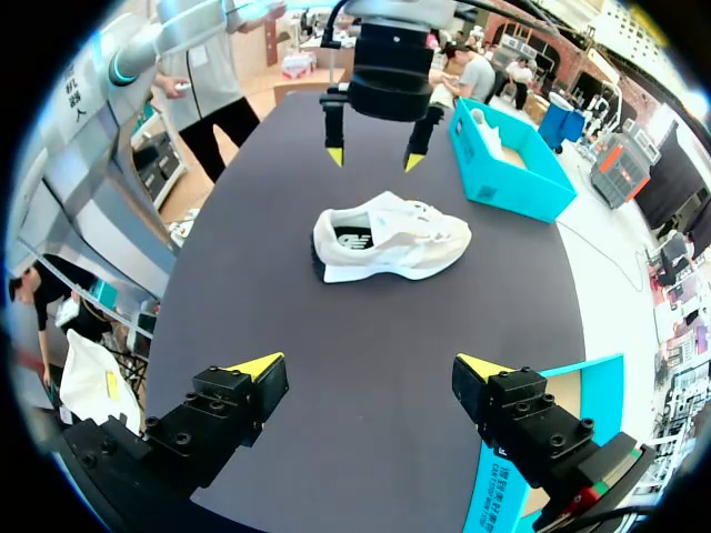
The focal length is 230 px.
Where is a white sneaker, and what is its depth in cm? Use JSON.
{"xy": [396, 235], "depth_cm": 31.7}
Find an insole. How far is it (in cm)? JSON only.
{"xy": [351, 238], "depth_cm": 38.7}
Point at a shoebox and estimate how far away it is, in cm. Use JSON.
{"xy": [527, 183], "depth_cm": 43.0}
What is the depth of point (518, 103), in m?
2.903
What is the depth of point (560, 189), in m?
0.413
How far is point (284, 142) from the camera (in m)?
0.567
